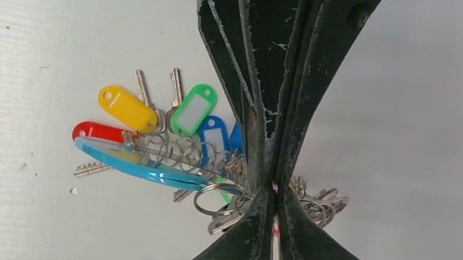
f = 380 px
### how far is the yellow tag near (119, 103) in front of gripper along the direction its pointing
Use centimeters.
Approximately 13.5cm.

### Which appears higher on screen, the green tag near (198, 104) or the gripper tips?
The green tag near (198, 104).

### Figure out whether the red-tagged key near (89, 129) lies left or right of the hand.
Left.

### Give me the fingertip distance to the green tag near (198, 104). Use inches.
Approximately 7.3in.

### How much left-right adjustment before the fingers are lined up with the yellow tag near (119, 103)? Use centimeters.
Left: 12.4cm.

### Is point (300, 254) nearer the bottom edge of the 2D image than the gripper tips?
Yes.

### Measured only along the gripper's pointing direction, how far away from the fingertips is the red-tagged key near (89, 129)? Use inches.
Approximately 4.6in.

